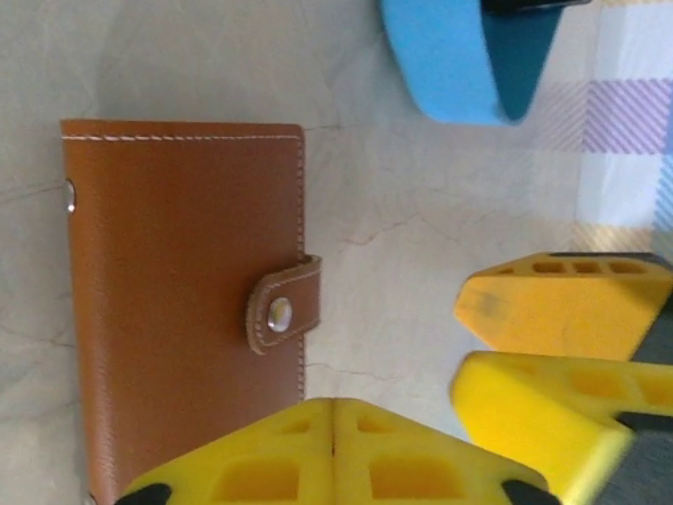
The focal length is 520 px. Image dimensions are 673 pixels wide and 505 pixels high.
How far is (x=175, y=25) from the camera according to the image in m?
0.131

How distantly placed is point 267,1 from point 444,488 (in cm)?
14.2

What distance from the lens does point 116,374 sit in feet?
0.383

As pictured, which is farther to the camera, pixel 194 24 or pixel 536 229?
pixel 536 229

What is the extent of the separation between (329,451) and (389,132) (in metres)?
0.178

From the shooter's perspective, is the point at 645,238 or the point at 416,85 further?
the point at 645,238

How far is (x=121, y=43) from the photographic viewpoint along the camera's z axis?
0.393ft

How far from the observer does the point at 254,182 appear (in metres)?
0.140

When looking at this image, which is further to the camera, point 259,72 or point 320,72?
point 320,72

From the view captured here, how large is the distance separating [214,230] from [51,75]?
50 mm

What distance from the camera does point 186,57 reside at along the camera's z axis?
0.135m

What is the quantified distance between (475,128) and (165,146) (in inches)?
9.33

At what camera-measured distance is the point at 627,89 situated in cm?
62.7

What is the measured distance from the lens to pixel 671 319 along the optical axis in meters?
0.159

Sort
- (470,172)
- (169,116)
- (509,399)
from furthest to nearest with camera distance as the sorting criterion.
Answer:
(470,172), (169,116), (509,399)

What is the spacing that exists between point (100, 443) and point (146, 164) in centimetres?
6.4

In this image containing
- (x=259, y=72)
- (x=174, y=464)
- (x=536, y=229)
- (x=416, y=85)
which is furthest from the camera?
(x=536, y=229)

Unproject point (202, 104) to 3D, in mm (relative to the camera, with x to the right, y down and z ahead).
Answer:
(-37, -41, 142)

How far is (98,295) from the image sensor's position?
0.364 feet

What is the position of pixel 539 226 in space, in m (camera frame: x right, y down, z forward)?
(0.183, -0.024, 0.472)

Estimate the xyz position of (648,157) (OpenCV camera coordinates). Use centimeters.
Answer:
(37.2, -11.4, 61.8)

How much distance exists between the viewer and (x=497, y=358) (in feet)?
0.394

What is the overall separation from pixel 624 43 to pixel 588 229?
0.231m
